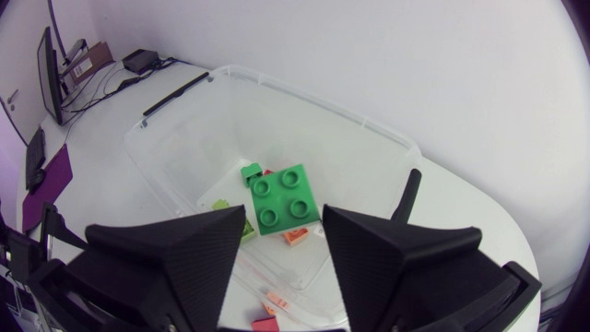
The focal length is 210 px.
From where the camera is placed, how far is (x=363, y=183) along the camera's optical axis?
248mm

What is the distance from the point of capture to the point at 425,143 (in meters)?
0.397

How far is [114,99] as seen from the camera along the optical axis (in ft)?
1.884

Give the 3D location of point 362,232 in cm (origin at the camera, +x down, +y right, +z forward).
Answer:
(2.9, 2.8, 7.1)

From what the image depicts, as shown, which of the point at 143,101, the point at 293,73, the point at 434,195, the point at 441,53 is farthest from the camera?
the point at 143,101

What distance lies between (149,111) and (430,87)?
459 millimetres

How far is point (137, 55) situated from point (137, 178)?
0.715m

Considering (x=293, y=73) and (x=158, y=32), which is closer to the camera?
(x=293, y=73)

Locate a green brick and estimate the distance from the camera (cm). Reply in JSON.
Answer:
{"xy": [284, 196], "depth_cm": 10.9}

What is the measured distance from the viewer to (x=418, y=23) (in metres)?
0.254

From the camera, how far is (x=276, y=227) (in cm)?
10.5

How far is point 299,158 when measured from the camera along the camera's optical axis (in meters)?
0.296

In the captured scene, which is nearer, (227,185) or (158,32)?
(227,185)

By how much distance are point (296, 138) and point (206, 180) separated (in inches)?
6.82

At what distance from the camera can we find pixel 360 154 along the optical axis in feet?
0.745

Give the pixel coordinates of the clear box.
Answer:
(212, 129)

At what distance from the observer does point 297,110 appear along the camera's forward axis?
249mm

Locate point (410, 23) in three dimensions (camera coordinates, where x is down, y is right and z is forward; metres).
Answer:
(-0.229, 0.215, 0.263)

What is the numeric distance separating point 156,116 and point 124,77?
800mm
